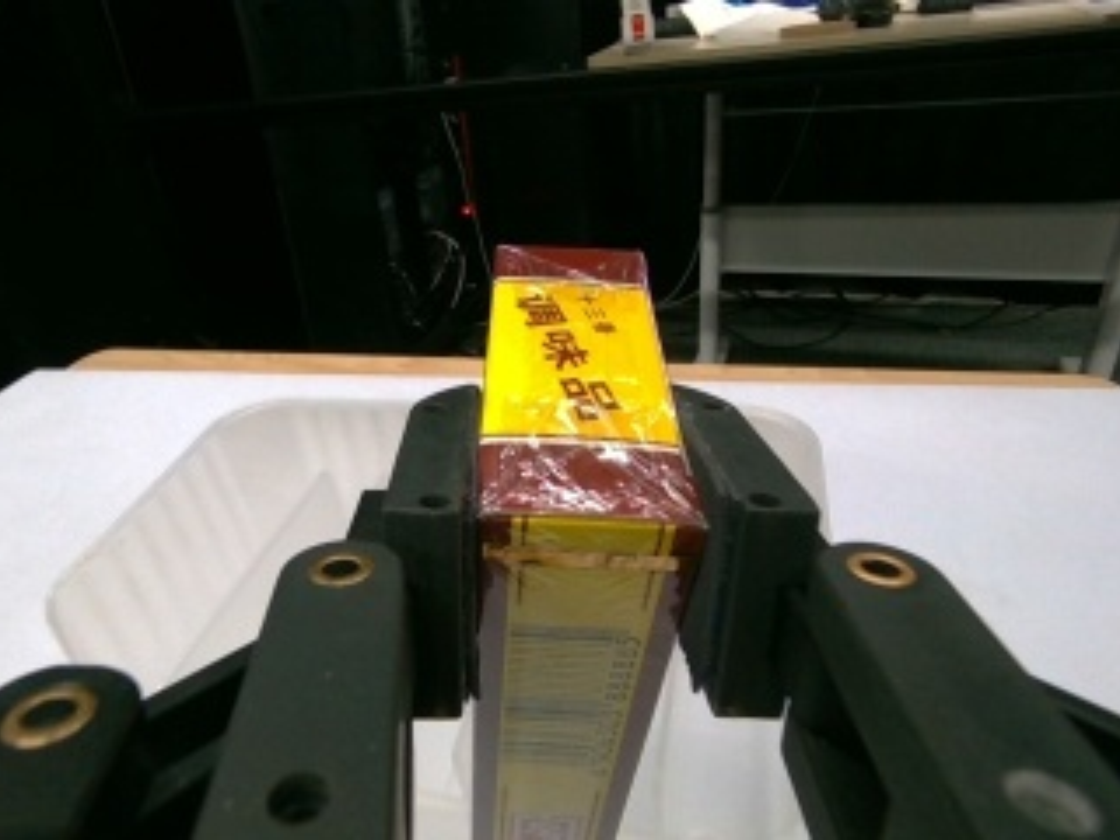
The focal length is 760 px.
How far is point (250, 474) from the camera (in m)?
0.325
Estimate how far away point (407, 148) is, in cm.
191.6
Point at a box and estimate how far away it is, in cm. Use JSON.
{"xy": [589, 512], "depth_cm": 7.7}
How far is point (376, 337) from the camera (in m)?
1.744
